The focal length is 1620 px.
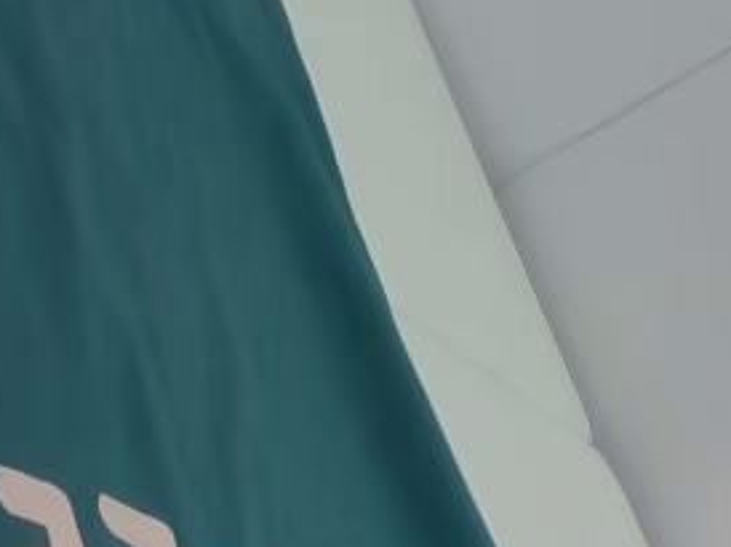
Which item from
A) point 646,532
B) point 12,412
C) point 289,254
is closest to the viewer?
point 12,412

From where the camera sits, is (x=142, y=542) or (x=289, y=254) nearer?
(x=142, y=542)

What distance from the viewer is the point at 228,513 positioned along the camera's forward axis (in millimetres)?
452

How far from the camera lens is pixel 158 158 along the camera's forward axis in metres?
0.540

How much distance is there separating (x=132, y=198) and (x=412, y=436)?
0.568ft

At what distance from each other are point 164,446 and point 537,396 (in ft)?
1.501

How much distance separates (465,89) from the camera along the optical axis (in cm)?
107.0

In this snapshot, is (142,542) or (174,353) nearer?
(142,542)

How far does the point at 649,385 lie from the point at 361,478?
1.405 feet

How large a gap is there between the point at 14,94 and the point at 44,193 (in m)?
0.035

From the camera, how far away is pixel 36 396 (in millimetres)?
389

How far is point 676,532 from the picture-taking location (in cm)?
92.6

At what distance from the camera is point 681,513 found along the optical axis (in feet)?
3.046

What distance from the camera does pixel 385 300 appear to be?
0.671 m

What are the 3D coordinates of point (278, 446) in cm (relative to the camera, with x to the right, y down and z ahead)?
(-2.7, 5.5, 50.9)

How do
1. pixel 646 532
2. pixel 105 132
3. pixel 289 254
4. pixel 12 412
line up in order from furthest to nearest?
pixel 646 532 → pixel 289 254 → pixel 105 132 → pixel 12 412

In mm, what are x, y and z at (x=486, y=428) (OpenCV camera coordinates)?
(55, 70, 741)

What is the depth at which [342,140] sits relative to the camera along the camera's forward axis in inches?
30.30

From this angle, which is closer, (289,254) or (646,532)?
(289,254)

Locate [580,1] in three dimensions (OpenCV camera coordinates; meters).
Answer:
(0.135, -0.173, 1.043)

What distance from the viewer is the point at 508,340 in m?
0.869

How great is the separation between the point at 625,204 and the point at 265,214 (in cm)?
43.2

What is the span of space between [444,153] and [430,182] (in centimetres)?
8.0
